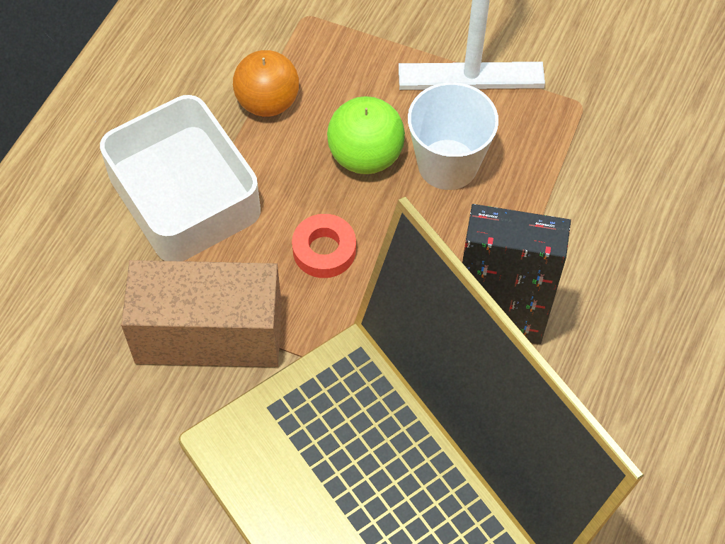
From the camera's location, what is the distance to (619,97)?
4.704 feet

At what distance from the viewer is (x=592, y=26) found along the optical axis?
1.481 m

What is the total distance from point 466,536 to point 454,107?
450mm

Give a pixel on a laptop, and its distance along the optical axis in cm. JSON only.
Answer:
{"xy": [414, 425], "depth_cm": 123.0}

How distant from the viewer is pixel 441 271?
1.122m

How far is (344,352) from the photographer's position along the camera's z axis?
1.267 metres

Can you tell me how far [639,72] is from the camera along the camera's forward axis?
145.0 centimetres

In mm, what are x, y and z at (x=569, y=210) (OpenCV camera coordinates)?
(218, -65, 1364)

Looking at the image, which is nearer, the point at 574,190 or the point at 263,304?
the point at 263,304

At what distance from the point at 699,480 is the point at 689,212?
296mm

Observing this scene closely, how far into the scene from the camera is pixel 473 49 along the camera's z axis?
1.382 metres

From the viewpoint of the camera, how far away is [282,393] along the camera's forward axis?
1246mm

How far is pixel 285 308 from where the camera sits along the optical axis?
130.3 cm

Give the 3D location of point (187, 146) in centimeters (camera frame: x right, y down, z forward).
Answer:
(-18.7, -13.5, 139.3)

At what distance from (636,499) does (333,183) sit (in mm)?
451

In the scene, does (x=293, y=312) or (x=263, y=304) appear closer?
(x=263, y=304)

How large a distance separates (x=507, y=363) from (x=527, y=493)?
0.132 meters

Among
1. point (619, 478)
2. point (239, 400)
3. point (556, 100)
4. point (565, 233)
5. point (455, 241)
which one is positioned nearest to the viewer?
point (619, 478)
